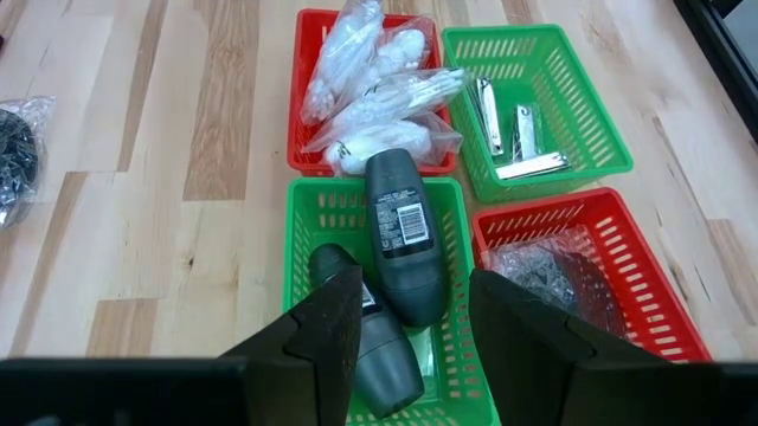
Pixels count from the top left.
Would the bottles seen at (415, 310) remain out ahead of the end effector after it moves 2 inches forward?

yes

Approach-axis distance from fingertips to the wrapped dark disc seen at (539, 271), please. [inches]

4.8 inches

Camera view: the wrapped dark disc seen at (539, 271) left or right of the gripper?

right

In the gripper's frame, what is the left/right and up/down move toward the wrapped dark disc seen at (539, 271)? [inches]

right: 3.7 inches, down: 2.5 inches

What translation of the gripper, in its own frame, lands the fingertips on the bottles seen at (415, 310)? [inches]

right: 0.5 inches, down: 3.3 inches, forward: 4.2 inches

